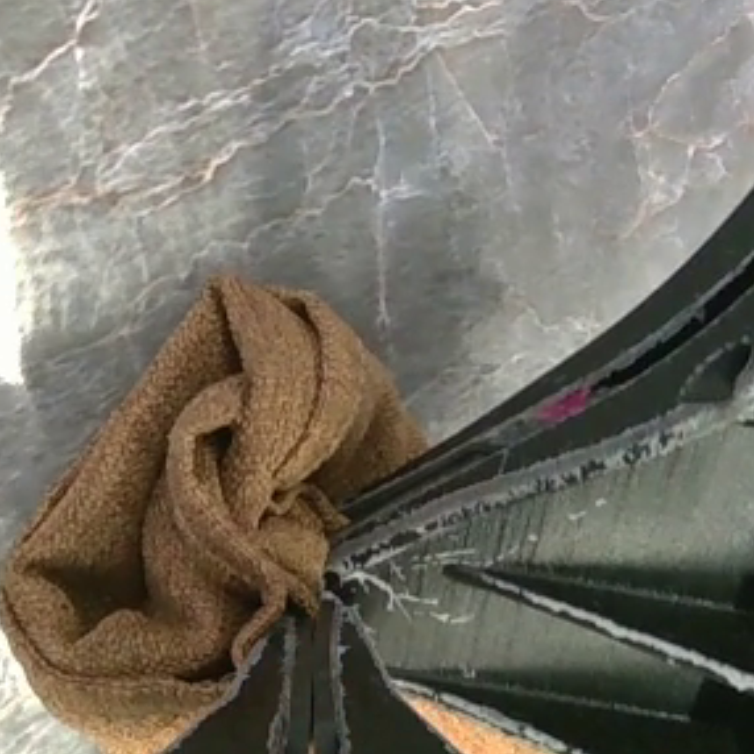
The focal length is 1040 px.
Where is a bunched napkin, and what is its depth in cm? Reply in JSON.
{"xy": [193, 515], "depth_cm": 13.8}
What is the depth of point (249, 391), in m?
0.143
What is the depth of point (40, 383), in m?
0.146
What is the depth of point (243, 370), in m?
0.147
